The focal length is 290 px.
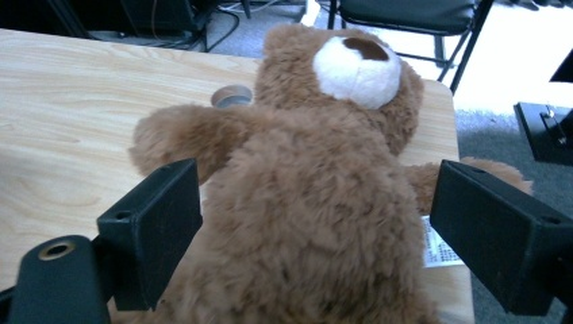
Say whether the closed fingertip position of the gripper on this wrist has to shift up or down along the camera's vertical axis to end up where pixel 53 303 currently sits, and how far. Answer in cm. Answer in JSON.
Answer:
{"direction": "down", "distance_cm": 1.7}

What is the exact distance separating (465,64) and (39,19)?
1.691 meters

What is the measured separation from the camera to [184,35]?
5.271 feet

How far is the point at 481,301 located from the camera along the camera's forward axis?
2.401ft

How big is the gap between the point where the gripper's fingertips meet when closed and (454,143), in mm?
239

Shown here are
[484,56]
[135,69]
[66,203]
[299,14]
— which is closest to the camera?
[66,203]

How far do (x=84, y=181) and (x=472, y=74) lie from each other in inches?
59.55

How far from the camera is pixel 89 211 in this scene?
264 millimetres

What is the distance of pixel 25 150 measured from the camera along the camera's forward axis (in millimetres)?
317

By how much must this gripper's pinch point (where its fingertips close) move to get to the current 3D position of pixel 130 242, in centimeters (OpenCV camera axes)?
(-4.2, 1.0, -5.1)

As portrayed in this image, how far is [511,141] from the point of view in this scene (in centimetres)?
105.9

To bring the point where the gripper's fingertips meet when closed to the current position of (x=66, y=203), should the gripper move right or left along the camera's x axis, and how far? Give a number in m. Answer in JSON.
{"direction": "left", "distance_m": 0.212}

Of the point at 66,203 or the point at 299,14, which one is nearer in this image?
the point at 66,203

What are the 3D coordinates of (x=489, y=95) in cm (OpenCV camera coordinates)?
(85.3, -27.9, 121.9)

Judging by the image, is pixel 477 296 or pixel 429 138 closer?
pixel 429 138

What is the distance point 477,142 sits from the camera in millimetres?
1062

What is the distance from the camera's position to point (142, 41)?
1553 millimetres

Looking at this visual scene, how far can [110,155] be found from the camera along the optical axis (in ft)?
0.999

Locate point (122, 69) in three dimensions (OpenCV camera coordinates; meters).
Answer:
(-0.227, -0.128, 0.405)

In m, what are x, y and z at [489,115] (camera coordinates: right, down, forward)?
(0.800, -0.182, 1.145)

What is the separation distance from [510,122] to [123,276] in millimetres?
1391

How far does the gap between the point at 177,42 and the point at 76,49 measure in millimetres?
1237

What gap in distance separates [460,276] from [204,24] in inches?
69.43

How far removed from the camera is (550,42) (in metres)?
1.437

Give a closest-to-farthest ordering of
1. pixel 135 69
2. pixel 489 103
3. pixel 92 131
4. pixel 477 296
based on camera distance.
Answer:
pixel 92 131
pixel 135 69
pixel 477 296
pixel 489 103

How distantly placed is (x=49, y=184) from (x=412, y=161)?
1.157 ft

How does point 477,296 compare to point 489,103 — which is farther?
point 489,103
